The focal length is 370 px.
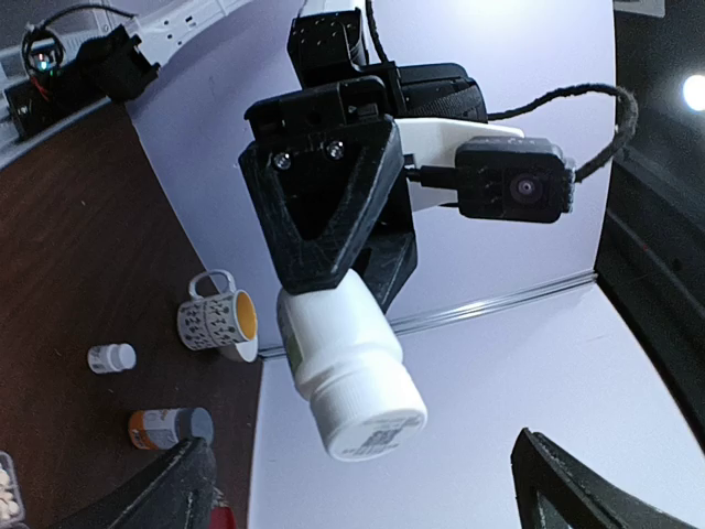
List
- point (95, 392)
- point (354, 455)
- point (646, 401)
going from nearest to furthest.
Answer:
1. point (354, 455)
2. point (95, 392)
3. point (646, 401)

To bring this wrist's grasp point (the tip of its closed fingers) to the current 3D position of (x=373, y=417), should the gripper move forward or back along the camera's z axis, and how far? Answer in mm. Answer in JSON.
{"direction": "back", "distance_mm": 19}

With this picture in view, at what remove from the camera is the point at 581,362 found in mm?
760

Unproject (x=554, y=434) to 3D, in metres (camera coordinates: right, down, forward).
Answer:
(0.408, 0.359, 0.646)

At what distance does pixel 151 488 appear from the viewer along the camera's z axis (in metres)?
0.06

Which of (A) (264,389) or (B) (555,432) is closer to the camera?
(B) (555,432)

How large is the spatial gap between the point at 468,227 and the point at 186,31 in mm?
663

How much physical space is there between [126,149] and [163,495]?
60.3 centimetres

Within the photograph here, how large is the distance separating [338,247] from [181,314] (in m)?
0.56

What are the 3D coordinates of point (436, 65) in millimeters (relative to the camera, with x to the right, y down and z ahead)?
(56, -140, 239)

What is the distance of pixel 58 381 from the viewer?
302 mm

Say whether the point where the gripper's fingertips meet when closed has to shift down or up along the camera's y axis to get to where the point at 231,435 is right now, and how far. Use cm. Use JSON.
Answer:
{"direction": "down", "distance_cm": 28.9}

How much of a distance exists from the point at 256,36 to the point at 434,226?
518 mm

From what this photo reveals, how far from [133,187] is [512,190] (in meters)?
0.58

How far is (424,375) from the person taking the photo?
2.764ft

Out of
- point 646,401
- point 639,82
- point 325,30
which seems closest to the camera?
point 325,30

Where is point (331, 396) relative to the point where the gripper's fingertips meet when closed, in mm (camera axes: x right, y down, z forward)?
(-8, -25, -13)

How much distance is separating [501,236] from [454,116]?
0.66 m

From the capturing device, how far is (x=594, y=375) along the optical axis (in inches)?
28.40

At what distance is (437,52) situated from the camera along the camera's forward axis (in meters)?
0.57

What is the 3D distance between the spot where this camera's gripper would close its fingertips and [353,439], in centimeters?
2.3

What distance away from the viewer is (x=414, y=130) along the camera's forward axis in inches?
6.71

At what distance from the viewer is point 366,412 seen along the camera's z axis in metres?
0.07

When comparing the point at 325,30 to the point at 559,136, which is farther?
the point at 559,136

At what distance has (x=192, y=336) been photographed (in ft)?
1.87

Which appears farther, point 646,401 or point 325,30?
point 646,401

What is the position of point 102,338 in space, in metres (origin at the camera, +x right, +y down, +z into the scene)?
(-0.325, 0.098, 0.393)
